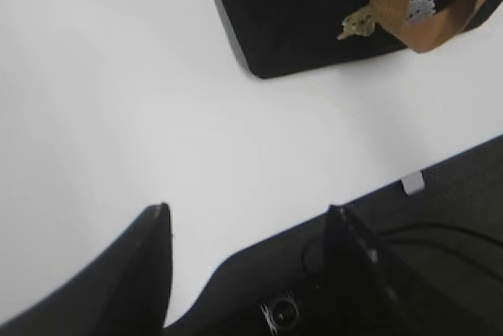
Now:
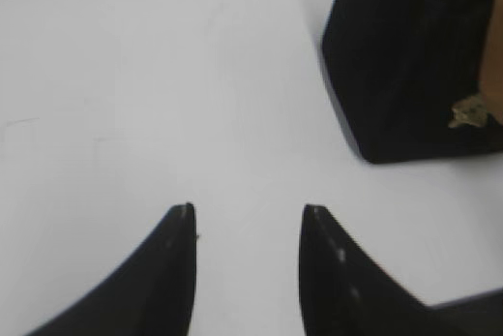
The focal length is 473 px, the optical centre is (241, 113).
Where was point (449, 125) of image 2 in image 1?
[338, 37]
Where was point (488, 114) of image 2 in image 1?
[377, 23]
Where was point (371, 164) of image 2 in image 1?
[261, 79]
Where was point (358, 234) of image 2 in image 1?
[248, 158]
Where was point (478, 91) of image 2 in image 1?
[368, 3]
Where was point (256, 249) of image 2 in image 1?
[143, 189]
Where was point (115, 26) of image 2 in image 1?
out of view
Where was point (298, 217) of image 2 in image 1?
[185, 147]
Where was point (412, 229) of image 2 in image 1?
[301, 144]
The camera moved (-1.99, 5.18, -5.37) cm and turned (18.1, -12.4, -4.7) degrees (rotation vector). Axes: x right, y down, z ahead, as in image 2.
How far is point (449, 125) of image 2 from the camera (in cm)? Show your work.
Match in image 1: (338, 37)
Lens distortion: small
Corrected for the turn = (338, 37) rotated by (-18.1, 12.4, 4.7) degrees = (453, 201)
Disparity in y = 201 - 125 = 76 px
Pixels from centre = 201 - 113 = 88 px
Depth = (focal length * move down - pixels from centre * move ahead) / disparity = (473 * 5.18 - 88 * (-5.37)) / 76 = (2450.14 - (-472.56)) / 76 = 2922.7 / 76 = 38.5 cm
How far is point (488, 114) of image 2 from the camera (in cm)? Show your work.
Match in image 1: (377, 23)
Lens distortion: small
Corrected for the turn = (377, 23) rotated by (-18.1, 12.4, 4.7) degrees = (498, 190)
Disparity in y = 190 - 114 = 76 px
Pixels from centre = 190 - 113 = 77 px
Depth = (focal length * move down - pixels from centre * move ahead) / disparity = (473 * 5.18 - 77 * (-5.37)) / 76 = (2450.14 - (-413.49)) / 76 = 2863.63 / 76 = 37.7 cm
